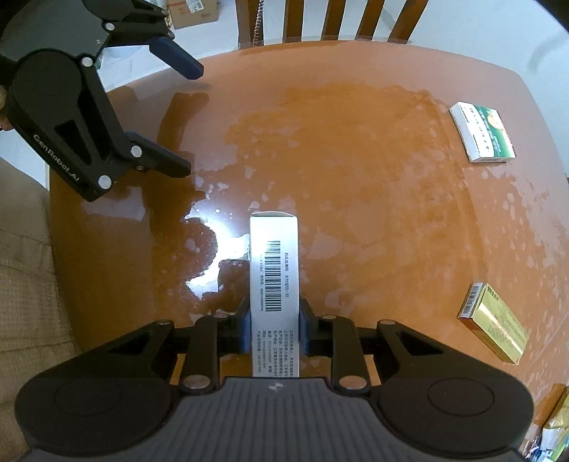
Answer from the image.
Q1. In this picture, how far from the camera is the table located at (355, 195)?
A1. It's 176 millimetres away.

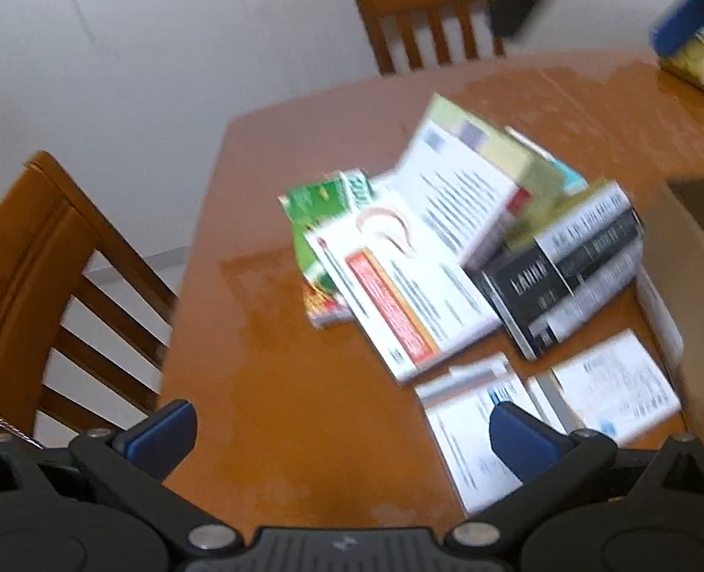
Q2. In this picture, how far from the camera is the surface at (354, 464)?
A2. It's 255 millimetres away.

